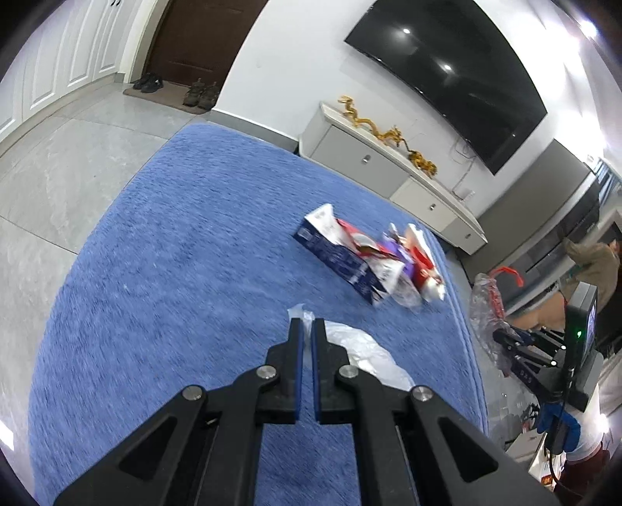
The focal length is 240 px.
<question>quick check: the point at (250, 105) or the point at (458, 300) closer to cam? Reply in plain English.</question>
<answer>The point at (458, 300), by the look of it.</answer>
<question>What depth would a depth sensor at the camera report for the point at (417, 134)? Give it in cm. Round it. Reply in plain English.</question>
<answer>Somewhere near 129 centimetres.</answer>
<question>Which is nearest the camera out of the point at (481, 262) and the point at (167, 286)? Reply in plain English.</question>
<answer>I'd say the point at (167, 286).</answer>
